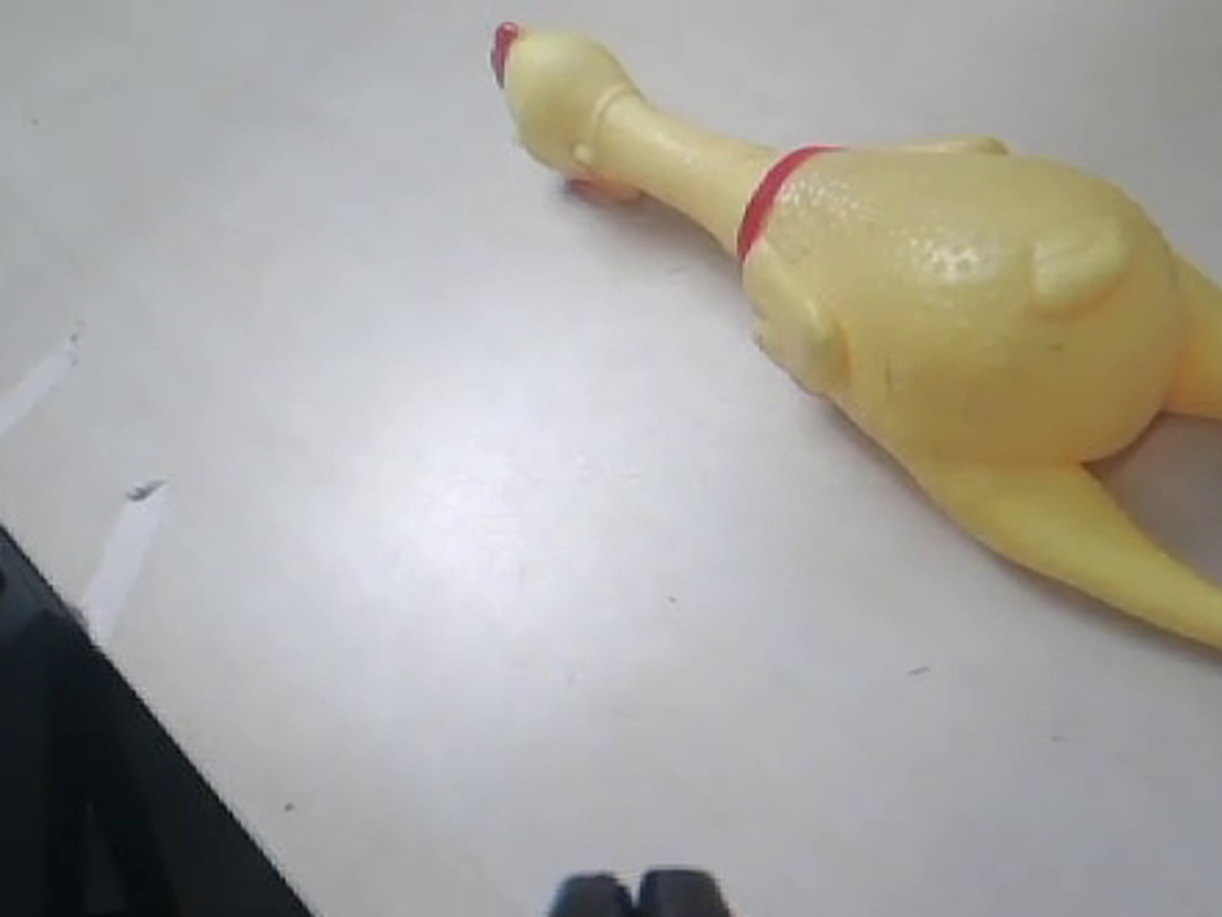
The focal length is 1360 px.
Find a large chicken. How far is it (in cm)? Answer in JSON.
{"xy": [973, 308], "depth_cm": 33.5}
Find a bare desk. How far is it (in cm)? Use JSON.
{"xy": [450, 555], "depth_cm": 45.2}
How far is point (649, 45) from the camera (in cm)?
54.2
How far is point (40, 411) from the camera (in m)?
0.575
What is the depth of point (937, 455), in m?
0.363
